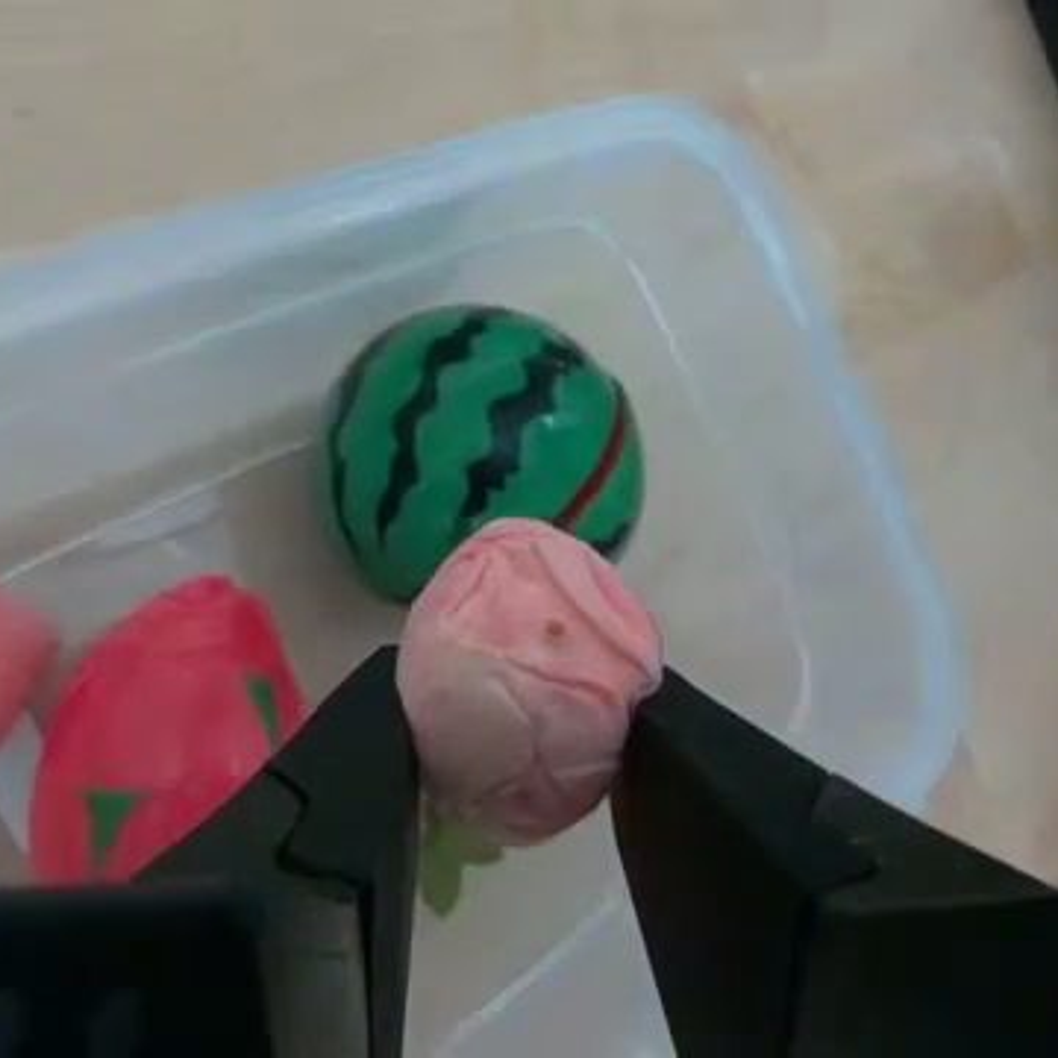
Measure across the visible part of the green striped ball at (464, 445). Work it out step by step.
Actual size ~ 5.4 cm
Edges: (329, 474), (631, 410)
Apparent size = sqrt((631 - 329)**2 + (474 - 410)**2) = 309 px
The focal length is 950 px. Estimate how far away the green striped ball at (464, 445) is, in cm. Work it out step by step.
Depth = focal length * actual size / apparent size = 950 * 5.4 / 309 = 16.6 cm
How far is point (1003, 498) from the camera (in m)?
0.319
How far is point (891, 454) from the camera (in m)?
0.295
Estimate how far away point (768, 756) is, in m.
0.078
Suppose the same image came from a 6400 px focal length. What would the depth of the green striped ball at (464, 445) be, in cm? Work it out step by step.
Depth = focal length * actual size / apparent size = 6400 * 5.4 / 309 = 111.8 cm
